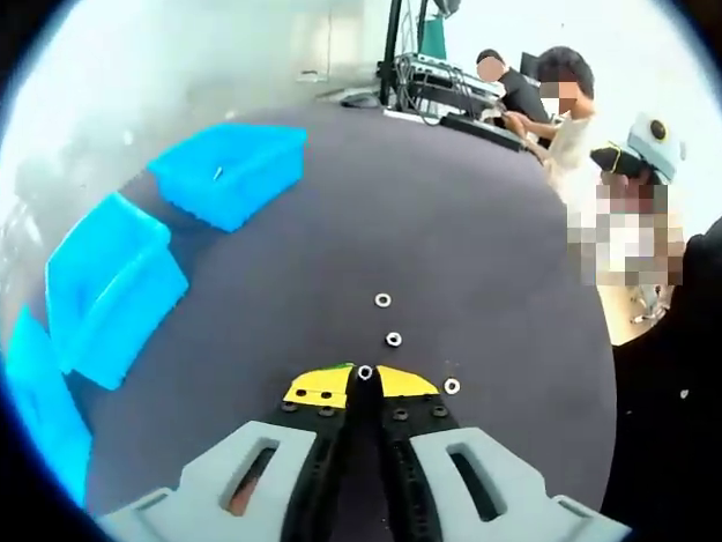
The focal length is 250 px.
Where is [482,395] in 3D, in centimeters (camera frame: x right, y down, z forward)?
(6.8, 7.2, 11.4)

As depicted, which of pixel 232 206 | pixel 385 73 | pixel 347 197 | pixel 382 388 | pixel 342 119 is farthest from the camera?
pixel 385 73

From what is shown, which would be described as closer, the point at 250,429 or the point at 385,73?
the point at 250,429

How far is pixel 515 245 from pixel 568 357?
0.118m

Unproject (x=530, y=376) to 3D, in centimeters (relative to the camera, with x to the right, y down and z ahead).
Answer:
(10.9, 7.0, 12.0)

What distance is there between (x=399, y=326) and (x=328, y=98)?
2.172 feet

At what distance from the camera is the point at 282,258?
0.170m

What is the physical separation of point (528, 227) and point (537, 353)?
0.156 m

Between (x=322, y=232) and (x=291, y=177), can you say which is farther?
(x=291, y=177)

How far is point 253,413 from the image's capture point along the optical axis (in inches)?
4.01

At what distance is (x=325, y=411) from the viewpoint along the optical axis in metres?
0.072

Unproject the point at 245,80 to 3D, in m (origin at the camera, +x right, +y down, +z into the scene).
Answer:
(-0.286, -0.456, 0.410)

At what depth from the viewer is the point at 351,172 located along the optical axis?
0.847ft

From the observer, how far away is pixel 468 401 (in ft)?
0.369

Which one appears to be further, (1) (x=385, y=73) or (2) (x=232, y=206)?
(1) (x=385, y=73)

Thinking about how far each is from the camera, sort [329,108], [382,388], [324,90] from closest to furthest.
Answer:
[382,388], [329,108], [324,90]

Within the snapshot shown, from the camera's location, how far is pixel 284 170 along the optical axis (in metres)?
0.213

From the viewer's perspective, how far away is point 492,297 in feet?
0.526

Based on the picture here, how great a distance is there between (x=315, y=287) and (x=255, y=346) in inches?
2.13

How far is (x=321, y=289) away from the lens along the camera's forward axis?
0.512 feet

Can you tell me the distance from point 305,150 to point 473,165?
0.787ft

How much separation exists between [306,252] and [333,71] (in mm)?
921

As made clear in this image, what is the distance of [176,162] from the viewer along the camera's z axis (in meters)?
0.205
